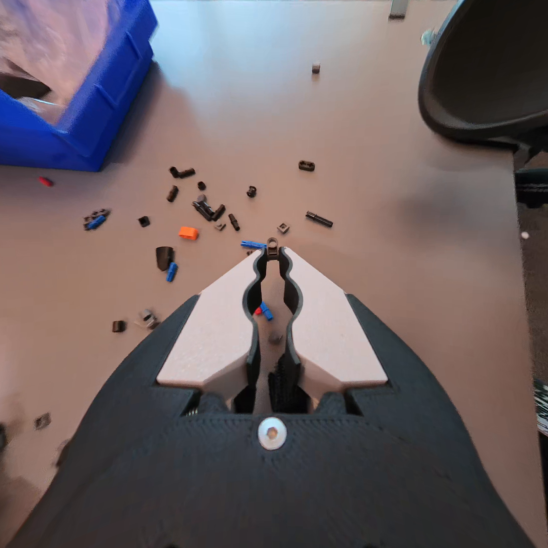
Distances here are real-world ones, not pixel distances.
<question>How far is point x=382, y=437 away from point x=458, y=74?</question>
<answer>19.4cm</answer>
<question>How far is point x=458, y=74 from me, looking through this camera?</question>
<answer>13.5cm</answer>
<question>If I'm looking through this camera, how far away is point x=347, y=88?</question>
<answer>24.7cm</answer>
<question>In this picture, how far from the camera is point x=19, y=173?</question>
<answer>24.9cm</answer>
